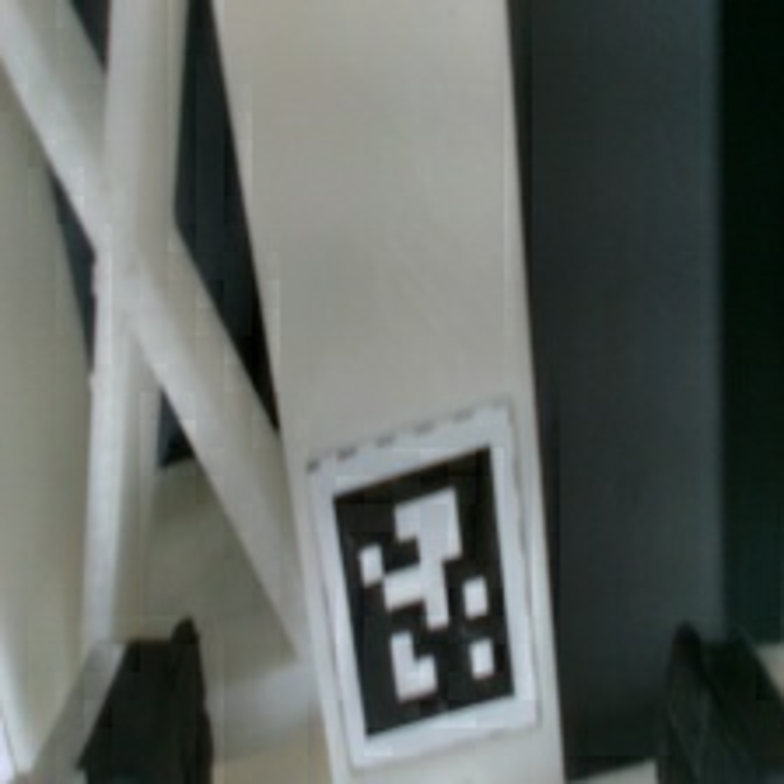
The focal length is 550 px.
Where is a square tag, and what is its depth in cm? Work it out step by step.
Pixel: (421, 533)
Endpoints: (328, 599), (522, 574)
Size in the image = √((522 - 328)² + (599 - 574)²) = 196 px
Actual size ≈ 2.5 cm
Distance from the camera = focal length · actual size / size in the image = 550 · 2.5 / 196 = 7.0 cm
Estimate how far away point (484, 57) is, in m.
0.060
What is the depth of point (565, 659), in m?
0.185
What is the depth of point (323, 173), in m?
0.062
